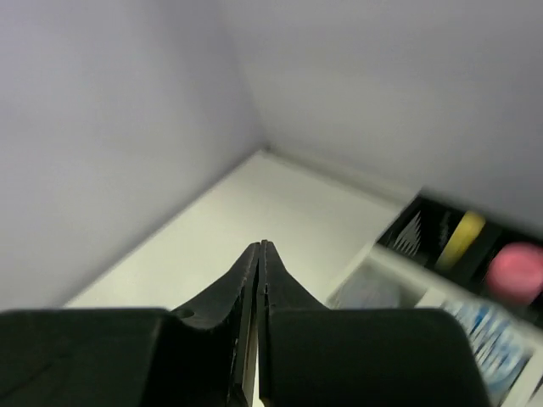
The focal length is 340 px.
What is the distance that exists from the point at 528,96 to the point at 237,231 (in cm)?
48.5

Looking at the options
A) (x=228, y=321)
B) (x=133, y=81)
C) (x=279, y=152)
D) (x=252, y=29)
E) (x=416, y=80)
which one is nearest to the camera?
(x=228, y=321)

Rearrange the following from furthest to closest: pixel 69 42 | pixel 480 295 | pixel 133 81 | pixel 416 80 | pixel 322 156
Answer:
pixel 322 156 > pixel 133 81 > pixel 69 42 > pixel 416 80 > pixel 480 295

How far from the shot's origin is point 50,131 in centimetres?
55.4

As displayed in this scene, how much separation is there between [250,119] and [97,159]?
35.0 centimetres

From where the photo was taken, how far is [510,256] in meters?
0.303

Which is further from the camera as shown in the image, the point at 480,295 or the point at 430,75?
the point at 430,75

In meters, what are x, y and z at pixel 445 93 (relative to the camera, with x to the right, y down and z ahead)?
(0.231, -0.151, 0.445)

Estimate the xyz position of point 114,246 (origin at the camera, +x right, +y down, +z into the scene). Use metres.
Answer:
(-0.337, 0.085, 0.708)

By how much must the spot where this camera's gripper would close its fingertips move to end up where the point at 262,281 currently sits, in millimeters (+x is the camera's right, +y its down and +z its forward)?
(2, 3, -51)

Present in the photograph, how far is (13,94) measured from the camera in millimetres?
506

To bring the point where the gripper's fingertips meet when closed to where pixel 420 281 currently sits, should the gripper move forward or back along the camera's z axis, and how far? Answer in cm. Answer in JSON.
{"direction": "forward", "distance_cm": 18.8}

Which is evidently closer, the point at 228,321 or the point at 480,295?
the point at 228,321

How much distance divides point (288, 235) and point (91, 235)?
398 mm

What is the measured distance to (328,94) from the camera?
61.6 cm

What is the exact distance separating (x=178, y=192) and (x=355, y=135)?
1.318ft

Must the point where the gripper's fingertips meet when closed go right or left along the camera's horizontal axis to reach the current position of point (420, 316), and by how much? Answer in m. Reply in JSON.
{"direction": "right", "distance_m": 0.020}

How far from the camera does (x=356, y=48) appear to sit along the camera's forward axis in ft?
1.664

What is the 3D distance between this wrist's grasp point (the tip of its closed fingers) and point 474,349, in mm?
203

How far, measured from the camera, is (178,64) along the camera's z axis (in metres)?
0.643

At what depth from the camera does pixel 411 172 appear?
0.584 meters

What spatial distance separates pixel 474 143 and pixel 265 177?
0.412 metres

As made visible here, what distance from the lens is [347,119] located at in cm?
62.0

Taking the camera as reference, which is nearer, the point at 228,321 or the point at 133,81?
the point at 228,321

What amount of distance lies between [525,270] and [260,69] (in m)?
0.610

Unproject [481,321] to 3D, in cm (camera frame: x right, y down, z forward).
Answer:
(16.2, 9.0, 25.8)

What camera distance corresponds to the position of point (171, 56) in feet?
2.066
